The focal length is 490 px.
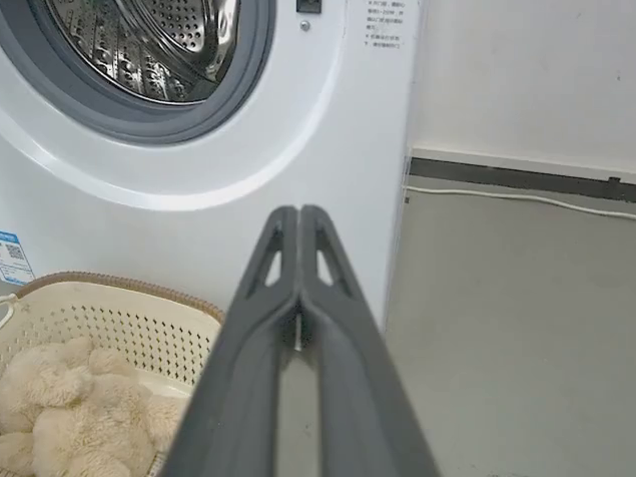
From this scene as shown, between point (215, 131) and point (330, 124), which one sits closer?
point (330, 124)

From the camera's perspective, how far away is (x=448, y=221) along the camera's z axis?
0.96 metres

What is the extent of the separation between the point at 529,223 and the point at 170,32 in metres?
0.75

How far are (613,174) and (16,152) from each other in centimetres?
101.8

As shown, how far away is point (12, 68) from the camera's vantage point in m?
0.53

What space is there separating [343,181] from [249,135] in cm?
10.9

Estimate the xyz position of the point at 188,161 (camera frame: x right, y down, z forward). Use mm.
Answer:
(-146, -87, 544)

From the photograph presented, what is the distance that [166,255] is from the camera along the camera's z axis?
61.9 cm

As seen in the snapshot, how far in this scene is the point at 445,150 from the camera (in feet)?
3.37

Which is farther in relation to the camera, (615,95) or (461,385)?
(615,95)

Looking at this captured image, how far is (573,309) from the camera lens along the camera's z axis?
787mm

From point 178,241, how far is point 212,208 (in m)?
0.08

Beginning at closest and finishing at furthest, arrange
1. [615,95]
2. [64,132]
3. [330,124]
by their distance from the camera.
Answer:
[330,124]
[64,132]
[615,95]

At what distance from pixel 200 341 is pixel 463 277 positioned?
45.7 centimetres

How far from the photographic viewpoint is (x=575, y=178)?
0.99 metres

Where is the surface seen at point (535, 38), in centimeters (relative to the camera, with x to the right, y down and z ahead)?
(38.4, -35.3, 85.7)

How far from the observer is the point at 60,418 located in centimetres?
50.5

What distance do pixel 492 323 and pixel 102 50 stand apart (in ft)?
2.23

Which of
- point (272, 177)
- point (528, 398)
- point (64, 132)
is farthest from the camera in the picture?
point (528, 398)

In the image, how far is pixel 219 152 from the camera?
52.7 cm

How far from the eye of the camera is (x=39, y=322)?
608 millimetres

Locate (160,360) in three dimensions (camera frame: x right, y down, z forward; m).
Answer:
(-0.204, 0.156, 0.642)
